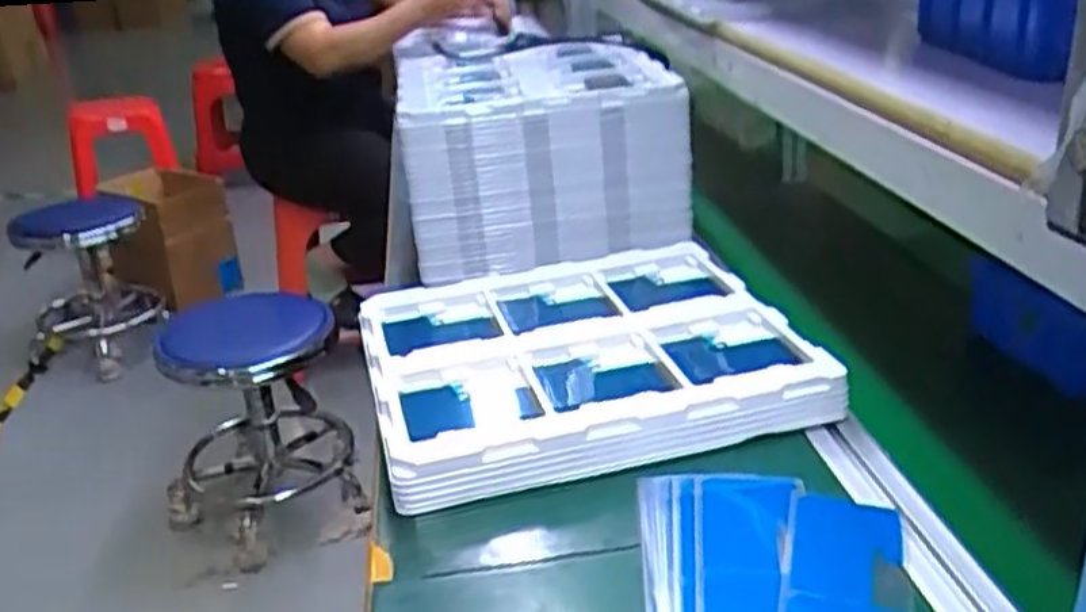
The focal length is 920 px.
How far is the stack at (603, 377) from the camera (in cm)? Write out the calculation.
Edges: (384, 460), (847, 368)
Physical span ~ 37.5 cm
Apparent span = sqrt((847 - 384)**2 + (460 - 368)**2) = 472 px
Distance = focal length * physical span / apparent span = 920 * 37.5 / 472 = 73.1 cm
